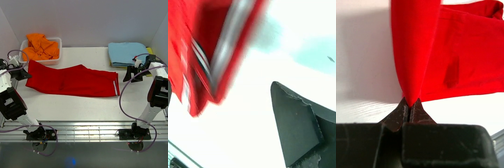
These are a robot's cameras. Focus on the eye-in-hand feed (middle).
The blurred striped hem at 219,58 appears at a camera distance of 190 millimetres.
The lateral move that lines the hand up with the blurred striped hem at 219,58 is 3 millimetres left.
